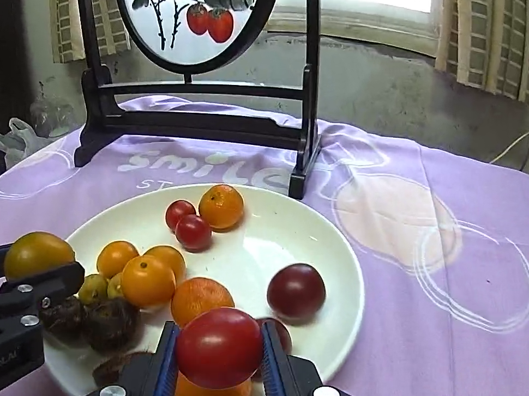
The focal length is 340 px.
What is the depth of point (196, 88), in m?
0.42
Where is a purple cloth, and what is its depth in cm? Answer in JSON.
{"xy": [490, 324], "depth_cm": 21.2}
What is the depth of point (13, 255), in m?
0.16
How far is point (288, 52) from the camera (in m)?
0.88
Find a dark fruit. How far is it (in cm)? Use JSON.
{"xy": [295, 290], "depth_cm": 22.2}
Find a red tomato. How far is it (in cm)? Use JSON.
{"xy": [220, 348], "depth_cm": 10.5}
